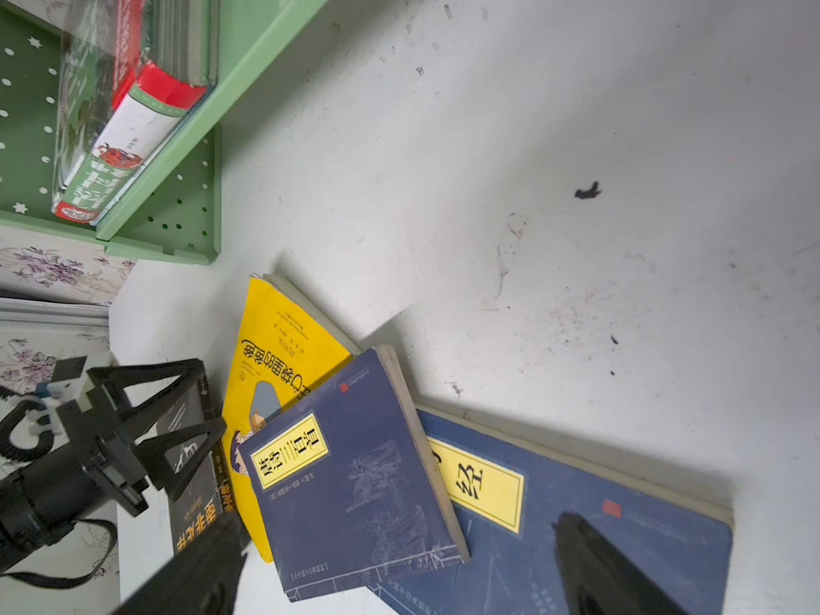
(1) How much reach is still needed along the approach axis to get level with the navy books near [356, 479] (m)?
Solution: 0.123 m
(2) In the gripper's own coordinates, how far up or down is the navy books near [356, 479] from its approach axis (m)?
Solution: 0.119 m down
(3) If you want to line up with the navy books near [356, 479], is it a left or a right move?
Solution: left
